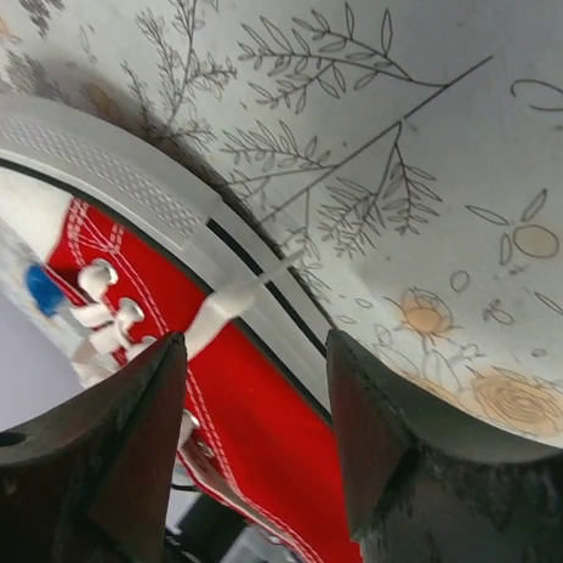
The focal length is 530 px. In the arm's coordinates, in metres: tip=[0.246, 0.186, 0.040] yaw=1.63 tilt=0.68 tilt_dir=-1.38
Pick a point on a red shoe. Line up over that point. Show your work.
Red shoe: pixel (134, 232)
Where the gripper would land: (328, 260)
Offset right in the picture: about -0.052 m
Offset up in the picture: about 0.006 m
Picture right, in the arm's axes = (cos(yaw), sin(yaw)) = (cos(1.63), sin(1.63)) = (-0.059, 0.998)
Picture up, in the arm's axes = (-sin(yaw), cos(yaw)) = (-0.998, -0.059)
Move = offset right * picture right + offset up * picture up = -0.052 * (-0.059, 0.998) + 0.006 * (-0.998, -0.059) = (-0.003, -0.052) m
New position = tip + move = (0.246, 0.186) + (-0.003, -0.052) = (0.243, 0.134) m
Length of the move = sqrt((-0.003)^2 + (-0.052)^2) = 0.052 m
Lined up to begin with (within 0.02 m)? 0.052 >= 0.02, so no
